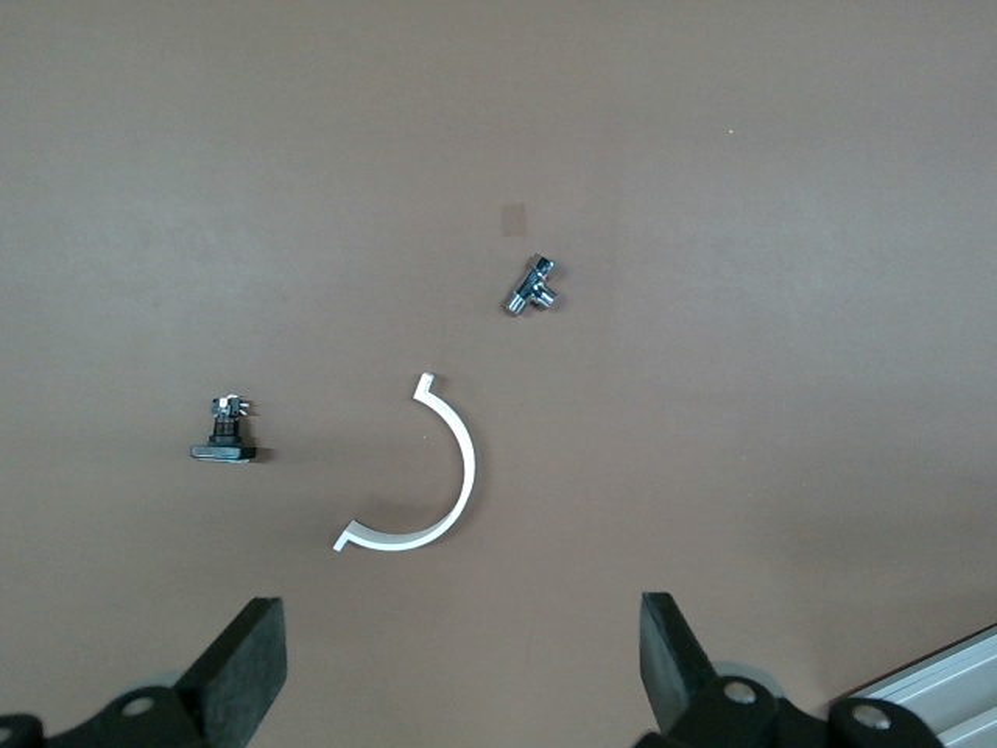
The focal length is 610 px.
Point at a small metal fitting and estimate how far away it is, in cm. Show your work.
Pixel: (531, 292)
Endpoints: (522, 282), (554, 301)
Span in the image = sqrt((554 - 522)^2 + (301 - 282)^2) = 37 px
True span ≈ 3.5 cm
Distance = focal length * true span / span in the image = 610 * 3.5 / 37 = 57.7 cm
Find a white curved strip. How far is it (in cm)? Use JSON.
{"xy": [359, 533], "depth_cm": 58.6}
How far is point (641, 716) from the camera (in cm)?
60.0
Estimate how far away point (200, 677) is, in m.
0.115
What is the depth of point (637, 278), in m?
0.567
